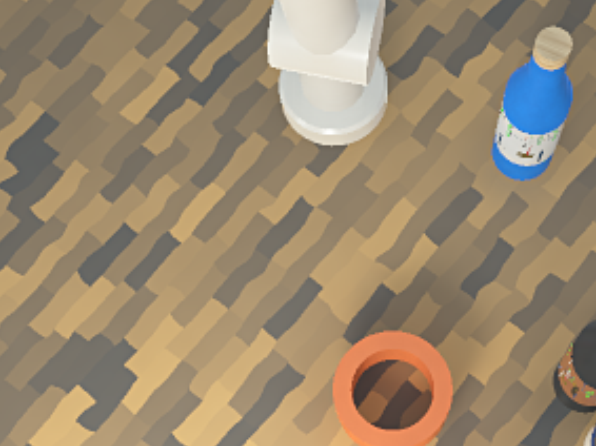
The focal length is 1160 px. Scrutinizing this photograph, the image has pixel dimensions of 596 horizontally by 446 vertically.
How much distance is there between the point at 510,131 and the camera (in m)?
1.060

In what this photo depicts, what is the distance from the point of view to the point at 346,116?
114.8cm

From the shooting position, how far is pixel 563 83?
3.257ft

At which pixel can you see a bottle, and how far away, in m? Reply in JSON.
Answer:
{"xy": [533, 108], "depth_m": 1.007}

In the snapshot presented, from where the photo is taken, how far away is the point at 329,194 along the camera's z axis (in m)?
1.161
